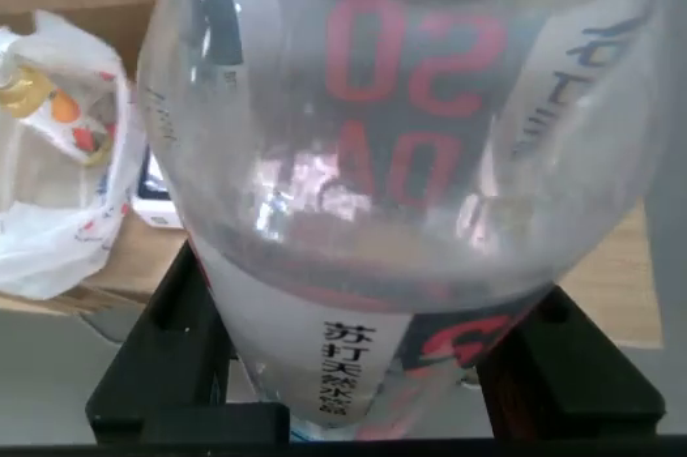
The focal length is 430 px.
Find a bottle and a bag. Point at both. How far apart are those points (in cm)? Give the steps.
Bottle: pixel (26, 95), depth ≈ 49.9 cm
Bag: pixel (24, 210), depth ≈ 49.9 cm
Gap across the image ≈ 13.4 cm
Depth gap = 49.9 - 49.9 = 0.0 cm
Distance = √(gap across the image² + depth gap²) = √(13.4² + 0.0²) = 13.4 cm
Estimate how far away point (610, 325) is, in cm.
43.0
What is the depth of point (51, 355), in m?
1.284
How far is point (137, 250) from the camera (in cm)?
55.6
